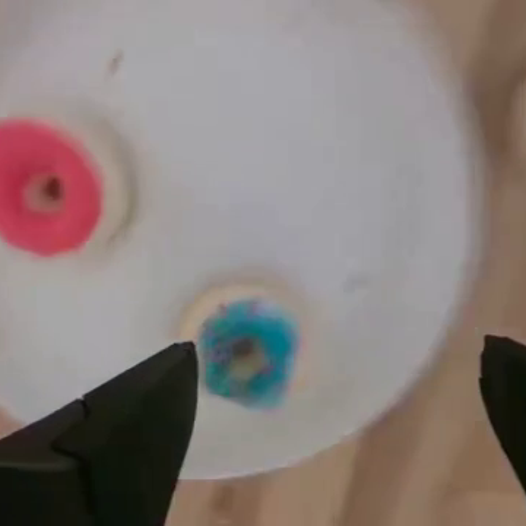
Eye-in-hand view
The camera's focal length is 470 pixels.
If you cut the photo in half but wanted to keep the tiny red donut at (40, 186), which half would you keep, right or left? left
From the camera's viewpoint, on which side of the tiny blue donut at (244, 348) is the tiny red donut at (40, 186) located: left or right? left
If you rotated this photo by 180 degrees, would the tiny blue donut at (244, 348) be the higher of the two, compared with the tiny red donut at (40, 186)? yes
